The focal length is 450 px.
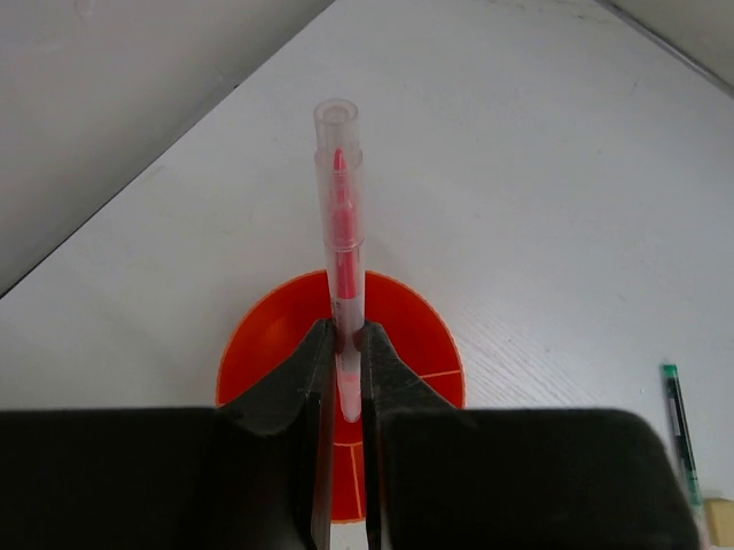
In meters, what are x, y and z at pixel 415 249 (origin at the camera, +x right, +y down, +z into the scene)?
(0.040, -0.028, 0.392)

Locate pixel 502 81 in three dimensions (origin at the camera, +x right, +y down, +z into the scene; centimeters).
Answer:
(13.3, -20.0, 44.6)

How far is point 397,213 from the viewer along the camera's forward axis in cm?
39.9

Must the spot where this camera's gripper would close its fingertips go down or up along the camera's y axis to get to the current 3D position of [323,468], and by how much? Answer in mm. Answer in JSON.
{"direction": "down", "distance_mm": 20}

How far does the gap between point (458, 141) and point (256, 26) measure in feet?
0.732

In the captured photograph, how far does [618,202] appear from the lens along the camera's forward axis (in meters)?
0.424

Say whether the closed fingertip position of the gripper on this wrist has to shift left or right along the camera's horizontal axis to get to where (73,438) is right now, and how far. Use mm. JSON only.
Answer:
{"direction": "left", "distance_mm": 16}

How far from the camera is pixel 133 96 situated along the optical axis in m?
0.374

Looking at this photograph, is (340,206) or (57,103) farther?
(57,103)

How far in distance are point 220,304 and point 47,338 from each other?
0.434 ft

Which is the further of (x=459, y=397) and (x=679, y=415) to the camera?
(x=679, y=415)

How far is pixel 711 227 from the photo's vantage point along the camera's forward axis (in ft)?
1.404

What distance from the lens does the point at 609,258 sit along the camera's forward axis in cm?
40.9

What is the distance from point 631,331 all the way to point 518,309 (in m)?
0.104

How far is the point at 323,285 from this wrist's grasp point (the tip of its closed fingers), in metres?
0.138

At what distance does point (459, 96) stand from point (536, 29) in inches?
4.98

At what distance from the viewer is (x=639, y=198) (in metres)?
0.428

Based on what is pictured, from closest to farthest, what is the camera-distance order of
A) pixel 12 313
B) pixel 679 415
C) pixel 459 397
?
pixel 459 397, pixel 12 313, pixel 679 415

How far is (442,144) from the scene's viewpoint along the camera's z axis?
16.57 inches

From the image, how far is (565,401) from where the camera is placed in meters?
0.371

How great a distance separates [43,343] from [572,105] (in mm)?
519

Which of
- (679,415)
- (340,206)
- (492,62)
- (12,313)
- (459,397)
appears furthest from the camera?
(492,62)

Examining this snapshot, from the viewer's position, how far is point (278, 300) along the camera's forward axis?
277 mm

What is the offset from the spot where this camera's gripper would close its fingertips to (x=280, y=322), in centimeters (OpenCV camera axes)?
(-5.1, 1.0, 13.5)

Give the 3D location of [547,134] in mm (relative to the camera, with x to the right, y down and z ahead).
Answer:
(173, -144, 436)

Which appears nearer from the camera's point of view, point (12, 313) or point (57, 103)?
point (57, 103)

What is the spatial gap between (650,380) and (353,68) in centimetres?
39.3
